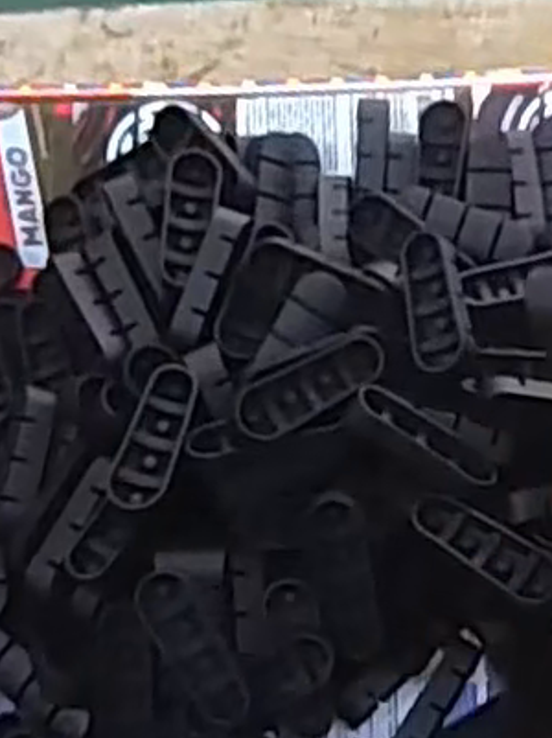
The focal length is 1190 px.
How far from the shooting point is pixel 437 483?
34.7 centimetres

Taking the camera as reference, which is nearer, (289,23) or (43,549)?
(43,549)

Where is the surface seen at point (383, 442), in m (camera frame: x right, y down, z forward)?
(0.032, 0.022, 0.349)

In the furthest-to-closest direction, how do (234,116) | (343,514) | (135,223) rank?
(234,116) > (135,223) > (343,514)

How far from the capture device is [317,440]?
0.362 metres

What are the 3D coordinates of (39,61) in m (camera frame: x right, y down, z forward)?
(-0.088, -0.115, 0.474)

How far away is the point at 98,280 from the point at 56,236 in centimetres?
3.3

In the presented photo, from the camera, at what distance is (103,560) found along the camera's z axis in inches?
13.79

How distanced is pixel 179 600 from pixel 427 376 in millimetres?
100

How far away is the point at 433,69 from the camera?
0.454 m

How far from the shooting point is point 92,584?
354 millimetres

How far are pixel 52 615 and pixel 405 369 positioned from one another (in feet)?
0.421

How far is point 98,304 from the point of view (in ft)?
1.277

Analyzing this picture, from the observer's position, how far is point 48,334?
0.412 m

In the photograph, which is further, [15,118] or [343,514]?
[15,118]

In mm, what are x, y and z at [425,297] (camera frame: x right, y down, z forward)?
(47, -22, 371)

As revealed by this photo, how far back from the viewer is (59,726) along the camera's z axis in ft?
1.172

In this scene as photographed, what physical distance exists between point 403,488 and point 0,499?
126 millimetres

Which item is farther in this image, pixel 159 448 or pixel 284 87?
pixel 284 87

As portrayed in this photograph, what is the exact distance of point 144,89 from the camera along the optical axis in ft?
1.479

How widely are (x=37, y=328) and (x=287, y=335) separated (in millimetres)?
92

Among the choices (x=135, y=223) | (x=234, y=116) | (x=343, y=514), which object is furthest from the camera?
(x=234, y=116)
